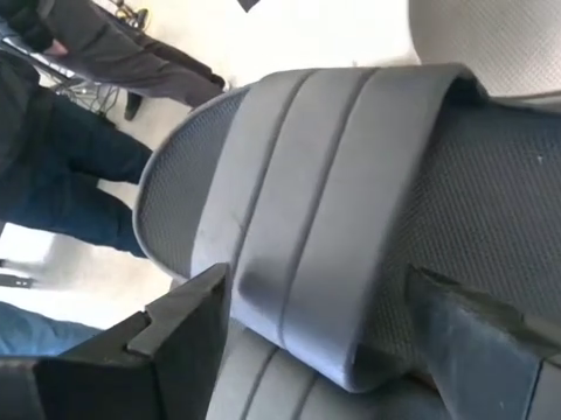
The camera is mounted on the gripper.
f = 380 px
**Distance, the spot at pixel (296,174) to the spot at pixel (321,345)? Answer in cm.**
5.2 centimeters

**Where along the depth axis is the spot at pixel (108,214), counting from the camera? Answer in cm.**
106.0 centimeters

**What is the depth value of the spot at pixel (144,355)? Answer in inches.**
2.3 inches

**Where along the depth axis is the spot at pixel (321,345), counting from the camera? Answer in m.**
0.109 meters

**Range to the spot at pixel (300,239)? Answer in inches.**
4.6 inches

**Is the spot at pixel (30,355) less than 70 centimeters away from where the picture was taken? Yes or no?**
no

